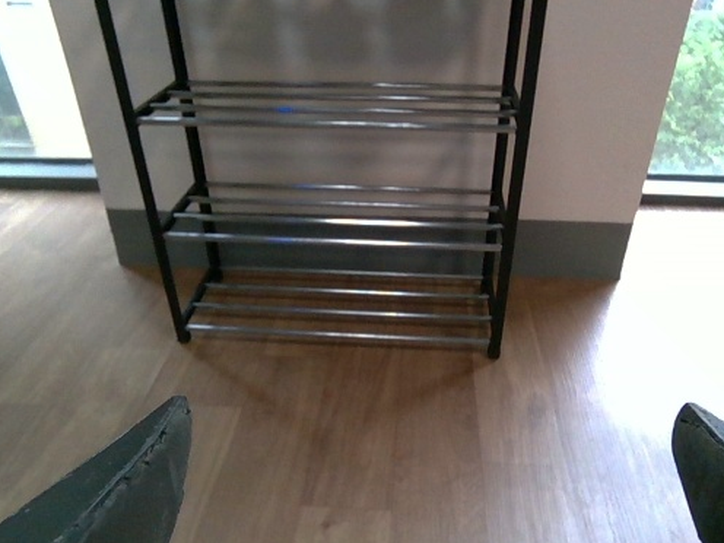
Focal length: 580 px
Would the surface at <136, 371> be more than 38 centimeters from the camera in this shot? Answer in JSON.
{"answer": true}
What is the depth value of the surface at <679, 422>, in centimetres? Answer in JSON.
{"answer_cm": 9.6}
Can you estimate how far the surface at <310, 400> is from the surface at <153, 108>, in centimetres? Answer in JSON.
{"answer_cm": 45.9}
